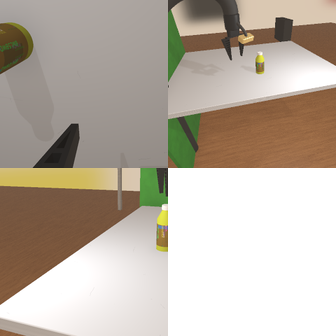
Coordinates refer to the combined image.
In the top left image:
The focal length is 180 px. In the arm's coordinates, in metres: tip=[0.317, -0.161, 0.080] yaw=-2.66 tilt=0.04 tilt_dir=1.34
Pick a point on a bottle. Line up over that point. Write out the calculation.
Bottle: at (0, 49)
Going straight down, the gripper lands at: (121, 67)
Offset right in the picture ≈ -0.123 m
Offset up in the picture ≈ 0.043 m
Picture right, in the arm's axes = (cos(yaw), sin(yaw)) = (cos(-2.66), sin(-2.66)) = (-0.886, -0.463)
Picture up, in the arm's axes = (-sin(yaw), cos(yaw)) = (0.463, -0.886)
Move = offset right × picture right + offset up × picture up = -0.123 × (-0.886, -0.463) + 0.043 × (0.463, -0.886) = (0.129, 0.019) m
Target = tip + move = (0.317, -0.161) + (0.129, 0.019) = (0.446, -0.142) m
Length of the move = √(0.129² + 0.019²) = 0.130 m
Lined up before the move (within 0.02 m)? 0.130 ≥ 0.02, so no
